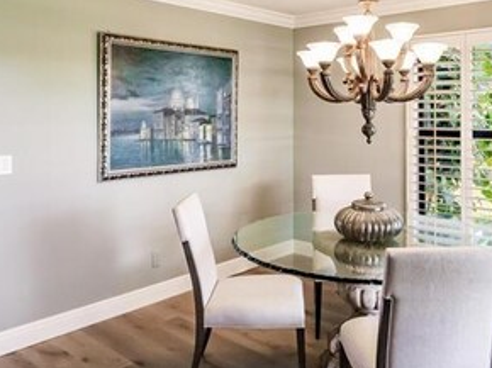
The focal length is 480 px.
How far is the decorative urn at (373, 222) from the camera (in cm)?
269.3
